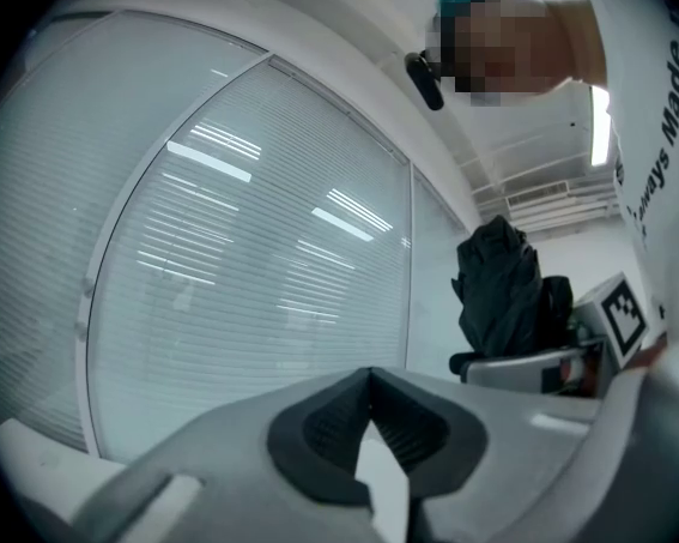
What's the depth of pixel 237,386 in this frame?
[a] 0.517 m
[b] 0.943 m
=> [a]
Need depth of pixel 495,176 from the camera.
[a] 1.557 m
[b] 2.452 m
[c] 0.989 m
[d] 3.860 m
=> [b]
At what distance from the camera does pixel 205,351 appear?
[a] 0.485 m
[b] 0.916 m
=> [a]
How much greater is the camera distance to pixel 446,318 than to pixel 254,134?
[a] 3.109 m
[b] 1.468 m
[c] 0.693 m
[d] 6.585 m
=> [c]
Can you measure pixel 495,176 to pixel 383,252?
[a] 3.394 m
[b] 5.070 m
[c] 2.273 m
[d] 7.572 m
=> [a]
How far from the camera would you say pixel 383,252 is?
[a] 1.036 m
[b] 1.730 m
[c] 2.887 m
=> [a]
